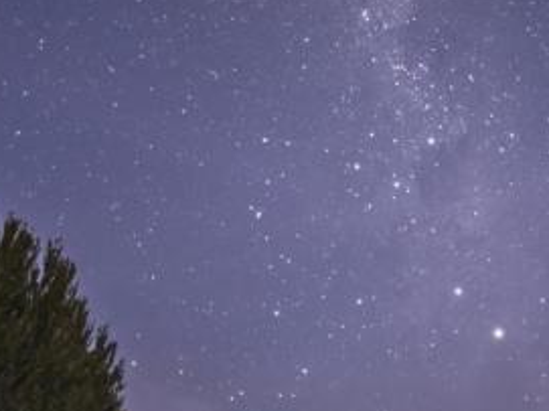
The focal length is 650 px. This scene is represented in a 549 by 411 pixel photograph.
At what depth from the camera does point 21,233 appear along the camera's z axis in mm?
15017

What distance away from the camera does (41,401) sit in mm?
11324

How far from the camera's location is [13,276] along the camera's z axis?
1456 centimetres

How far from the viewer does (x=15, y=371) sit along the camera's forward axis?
12172 millimetres

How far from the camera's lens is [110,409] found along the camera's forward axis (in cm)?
1593

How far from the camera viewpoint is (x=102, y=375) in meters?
15.8

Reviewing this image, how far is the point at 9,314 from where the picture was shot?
46.3ft

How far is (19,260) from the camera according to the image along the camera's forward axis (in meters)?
14.8
